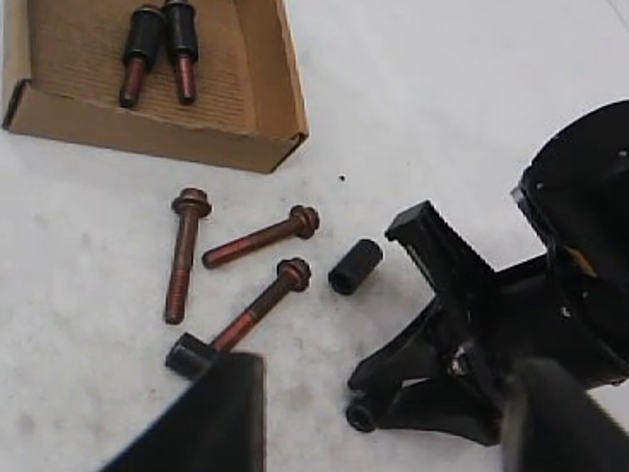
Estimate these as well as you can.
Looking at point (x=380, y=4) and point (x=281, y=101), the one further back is point (x=380, y=4).
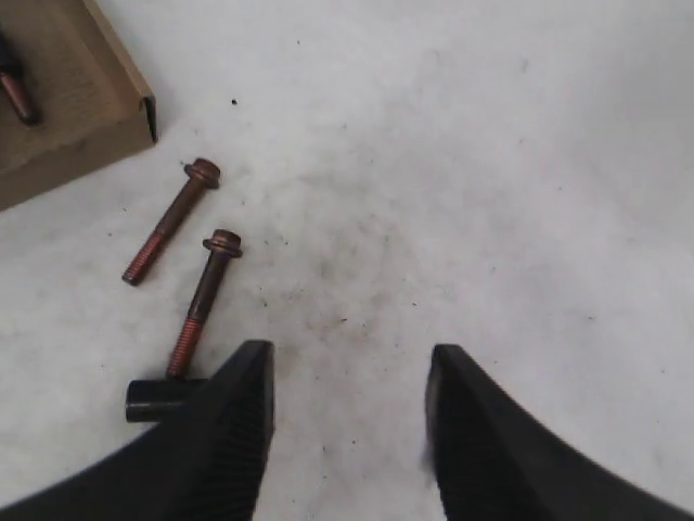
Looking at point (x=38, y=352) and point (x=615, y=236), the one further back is point (x=615, y=236).
